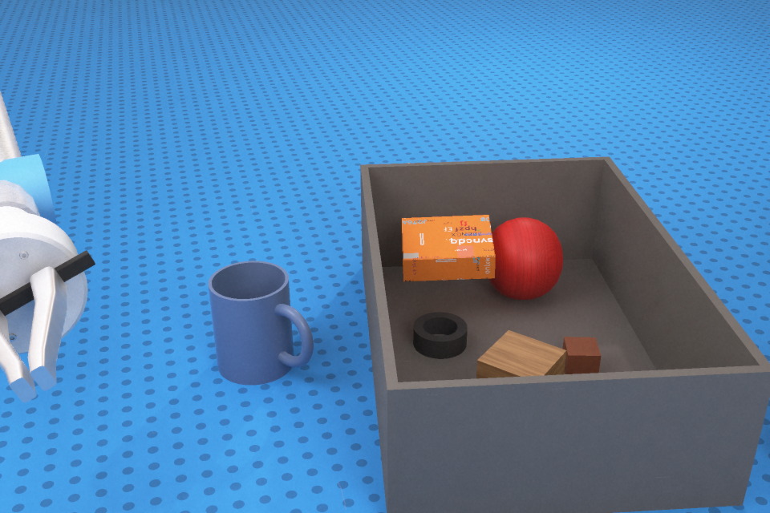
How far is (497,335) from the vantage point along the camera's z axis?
84.0 centimetres

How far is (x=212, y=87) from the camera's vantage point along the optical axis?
1524 millimetres

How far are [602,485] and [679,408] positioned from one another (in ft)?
0.26

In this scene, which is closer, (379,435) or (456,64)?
(379,435)

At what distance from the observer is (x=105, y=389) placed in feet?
2.54

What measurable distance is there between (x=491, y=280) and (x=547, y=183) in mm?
127

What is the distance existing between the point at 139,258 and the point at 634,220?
531 mm

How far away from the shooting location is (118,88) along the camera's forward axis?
1523mm

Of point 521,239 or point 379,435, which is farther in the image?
point 521,239

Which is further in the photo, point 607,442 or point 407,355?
point 407,355

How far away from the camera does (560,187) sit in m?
0.93

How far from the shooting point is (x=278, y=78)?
1570 millimetres

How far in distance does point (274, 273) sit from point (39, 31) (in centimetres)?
133.7

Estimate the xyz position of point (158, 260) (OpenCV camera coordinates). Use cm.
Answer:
(-25.1, 0.5, 98.0)

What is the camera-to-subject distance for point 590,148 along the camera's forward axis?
1266 millimetres

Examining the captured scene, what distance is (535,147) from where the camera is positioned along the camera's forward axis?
50.10 inches

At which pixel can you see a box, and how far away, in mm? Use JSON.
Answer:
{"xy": [447, 248], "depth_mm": 830}

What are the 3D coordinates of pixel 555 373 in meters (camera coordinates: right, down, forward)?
(0.138, 0.095, 0.717)
